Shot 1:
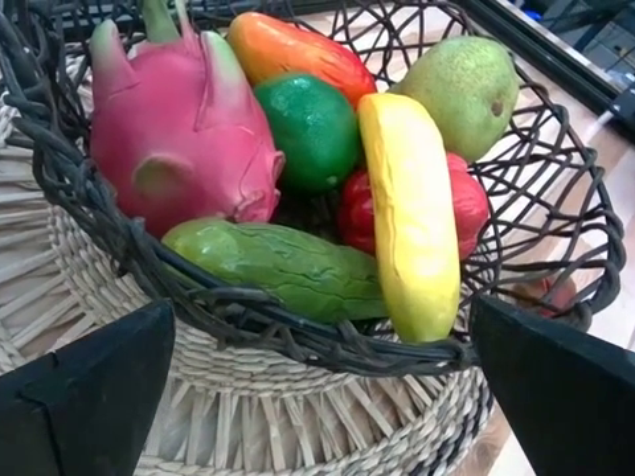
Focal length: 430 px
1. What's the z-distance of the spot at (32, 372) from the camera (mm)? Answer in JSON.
{"result_mm": 64}
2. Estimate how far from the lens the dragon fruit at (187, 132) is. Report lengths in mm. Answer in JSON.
{"result_mm": 174}
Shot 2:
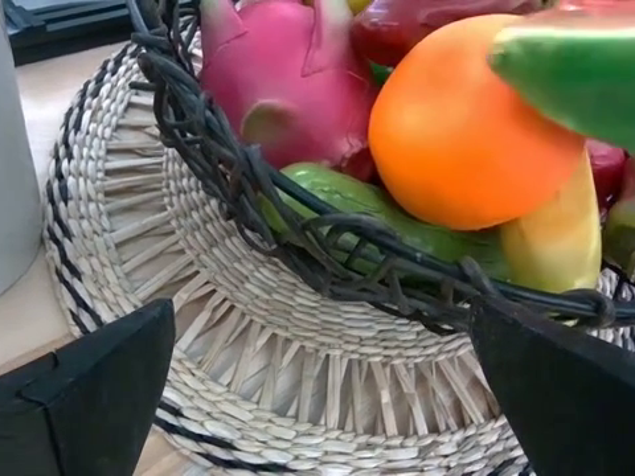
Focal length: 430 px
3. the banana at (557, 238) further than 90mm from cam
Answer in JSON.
{"result": true}
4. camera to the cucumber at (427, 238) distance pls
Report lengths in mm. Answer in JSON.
{"result_mm": 172}
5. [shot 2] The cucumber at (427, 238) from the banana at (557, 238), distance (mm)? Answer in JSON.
{"result_mm": 47}
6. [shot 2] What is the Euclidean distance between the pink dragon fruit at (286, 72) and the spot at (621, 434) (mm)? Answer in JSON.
{"result_mm": 154}
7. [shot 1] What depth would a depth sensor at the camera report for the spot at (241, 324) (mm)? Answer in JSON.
{"result_mm": 144}
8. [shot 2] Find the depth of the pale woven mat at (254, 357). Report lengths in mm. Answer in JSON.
{"result_mm": 206}
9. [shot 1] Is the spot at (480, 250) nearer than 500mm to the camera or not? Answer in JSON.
{"result": true}
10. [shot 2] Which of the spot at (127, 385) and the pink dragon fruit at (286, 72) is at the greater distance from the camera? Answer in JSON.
{"result": "pink dragon fruit at (286, 72)"}
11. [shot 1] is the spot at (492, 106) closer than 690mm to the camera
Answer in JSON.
{"result": true}
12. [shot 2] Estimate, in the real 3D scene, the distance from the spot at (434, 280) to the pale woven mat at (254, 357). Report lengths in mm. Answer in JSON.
{"result_mm": 104}
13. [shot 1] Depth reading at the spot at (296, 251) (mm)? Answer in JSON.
{"result_mm": 176}
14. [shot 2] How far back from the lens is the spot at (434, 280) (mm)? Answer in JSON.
{"result_mm": 142}
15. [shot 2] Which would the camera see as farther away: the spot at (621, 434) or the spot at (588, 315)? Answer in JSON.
{"result": "spot at (588, 315)"}
